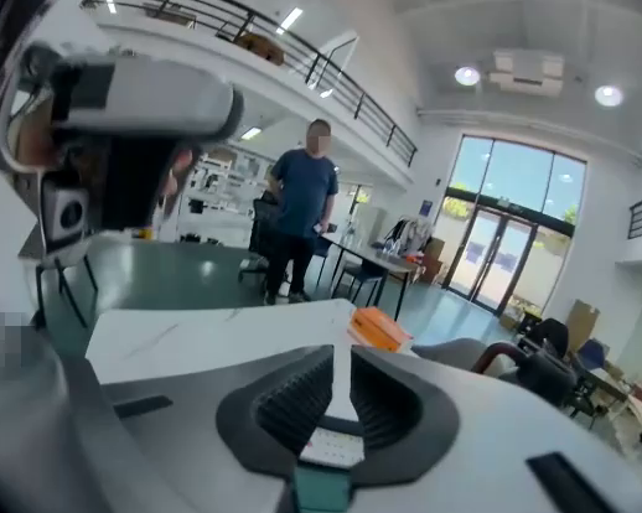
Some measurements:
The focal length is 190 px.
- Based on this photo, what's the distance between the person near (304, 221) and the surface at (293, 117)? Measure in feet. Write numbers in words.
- Seven feet
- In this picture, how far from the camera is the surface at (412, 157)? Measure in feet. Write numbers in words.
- Fourteen feet
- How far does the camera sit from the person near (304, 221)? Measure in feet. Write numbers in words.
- Five feet
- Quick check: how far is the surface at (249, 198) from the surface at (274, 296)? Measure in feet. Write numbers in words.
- Six feet
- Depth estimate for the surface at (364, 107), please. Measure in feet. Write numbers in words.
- Ten feet
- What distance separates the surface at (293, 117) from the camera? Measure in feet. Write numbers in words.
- Eight feet
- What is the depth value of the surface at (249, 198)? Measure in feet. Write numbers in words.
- Ten feet
